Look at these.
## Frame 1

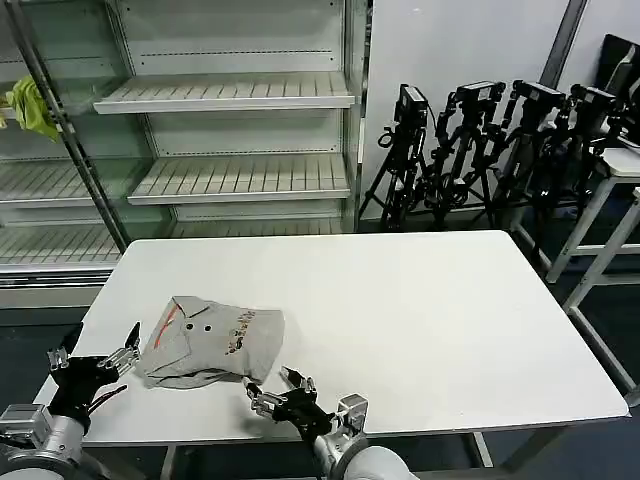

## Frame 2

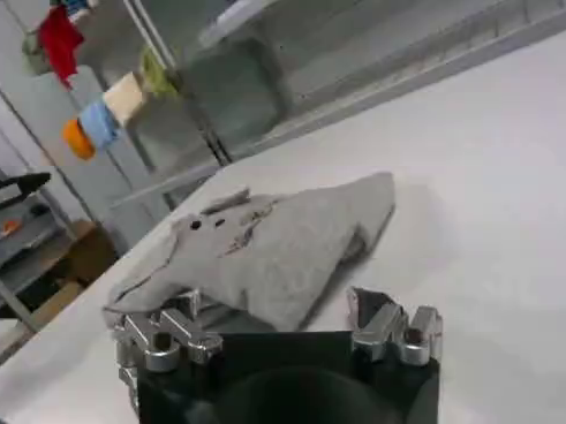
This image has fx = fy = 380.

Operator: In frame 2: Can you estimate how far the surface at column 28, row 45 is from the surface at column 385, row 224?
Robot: 1.82 metres
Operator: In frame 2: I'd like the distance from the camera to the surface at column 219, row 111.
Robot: 1.21 metres
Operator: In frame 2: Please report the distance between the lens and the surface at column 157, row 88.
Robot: 1.26 metres
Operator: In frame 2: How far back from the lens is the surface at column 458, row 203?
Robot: 0.28 metres
